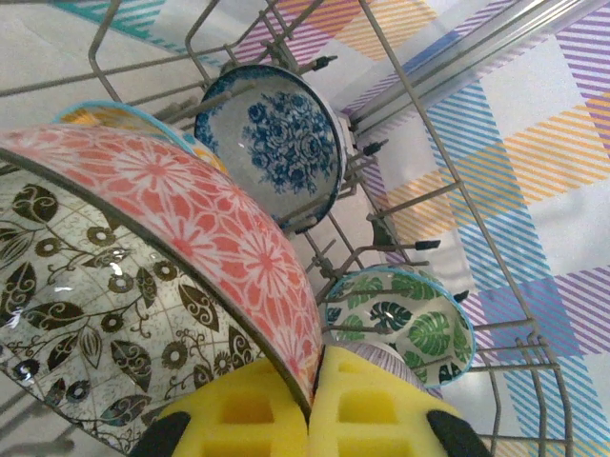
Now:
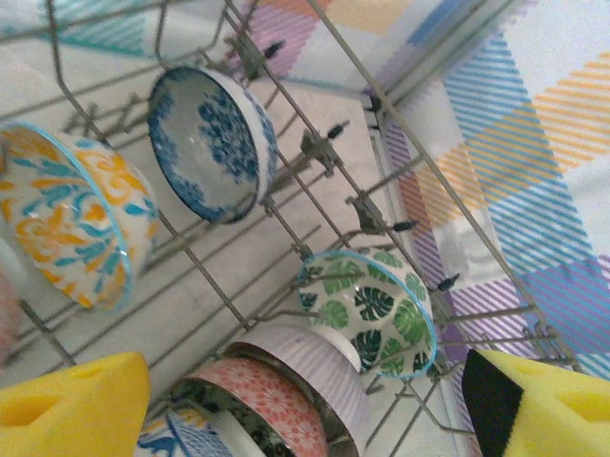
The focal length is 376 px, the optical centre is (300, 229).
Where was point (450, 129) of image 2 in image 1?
[424, 156]
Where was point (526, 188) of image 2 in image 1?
[494, 216]
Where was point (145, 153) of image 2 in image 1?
hidden
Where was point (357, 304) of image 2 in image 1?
[373, 318]
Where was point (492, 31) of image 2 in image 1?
[469, 77]
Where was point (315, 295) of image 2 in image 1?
[339, 310]
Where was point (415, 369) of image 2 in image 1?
[441, 381]
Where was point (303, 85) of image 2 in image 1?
hidden
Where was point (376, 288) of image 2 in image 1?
[395, 303]
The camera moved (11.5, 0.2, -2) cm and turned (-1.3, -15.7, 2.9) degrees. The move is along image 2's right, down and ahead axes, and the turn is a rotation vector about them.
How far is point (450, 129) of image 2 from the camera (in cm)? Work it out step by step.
Same point in image 1: (424, 156)
Lens distortion: small
Without the rotation = (424, 156) rotated by (1.3, 15.7, -2.9) degrees = (549, 126)
Parallax in x = 549 - 450 = 99 px
Pixels from centre = 549 - 300 = 249 px
Depth = (focal length * move right - pixels from centre * move ahead) / parallax = (376 * 11.5 - 249 * (-2)) / 99 = (4324 - (-498)) / 99 = 4822 / 99 = 48.7 cm
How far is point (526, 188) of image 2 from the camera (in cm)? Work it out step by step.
Same point in image 1: (494, 216)
Lens distortion: small
Without the rotation = (494, 216) rotated by (1.3, 15.7, -2.9) degrees = (649, 189)
Parallax in x = 649 - 526 = 123 px
Pixels from centre = 649 - 300 = 349 px
Depth = (focal length * move right - pixels from centre * move ahead) / parallax = (376 * 11.5 - 349 * (-2)) / 123 = (4324 - (-698)) / 123 = 5022 / 123 = 40.8 cm
